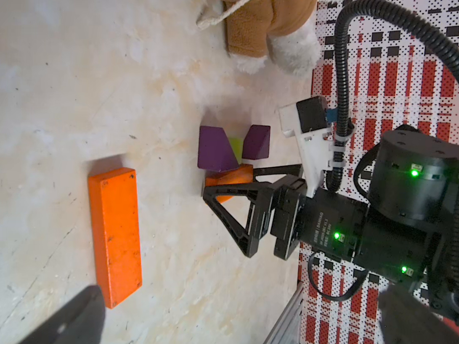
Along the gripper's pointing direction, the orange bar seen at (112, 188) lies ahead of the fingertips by 3.8 in.
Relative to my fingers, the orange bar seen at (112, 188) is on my left.
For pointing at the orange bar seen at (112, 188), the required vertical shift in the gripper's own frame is down.
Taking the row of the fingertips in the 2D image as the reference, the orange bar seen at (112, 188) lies above it.
